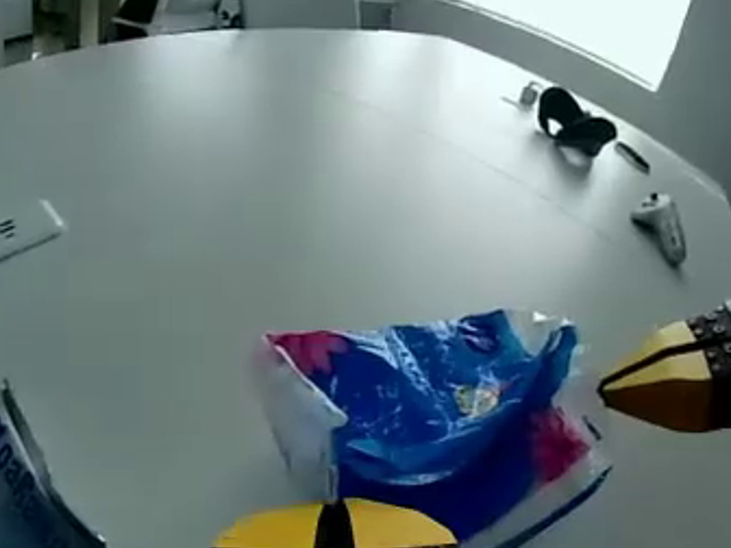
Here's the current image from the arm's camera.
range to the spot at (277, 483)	18.2 centimetres
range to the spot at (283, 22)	117.3 centimetres
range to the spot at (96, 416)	18.1 centimetres
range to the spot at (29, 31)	316.4 centimetres
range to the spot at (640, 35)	148.2 centimetres
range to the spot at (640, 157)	84.1 centimetres
